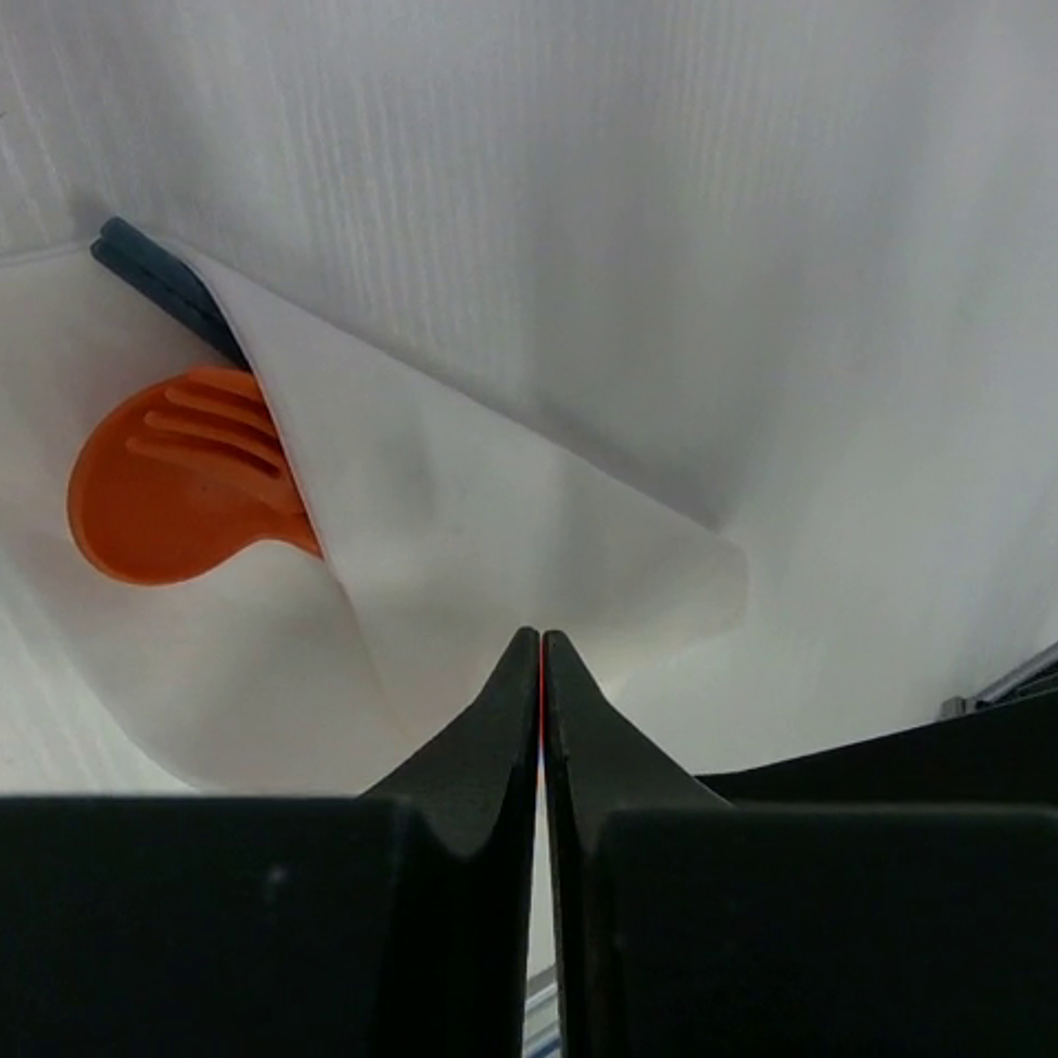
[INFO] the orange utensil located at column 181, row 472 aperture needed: 0.040 metres
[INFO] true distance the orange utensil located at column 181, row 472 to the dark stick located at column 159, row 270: 0.037 metres
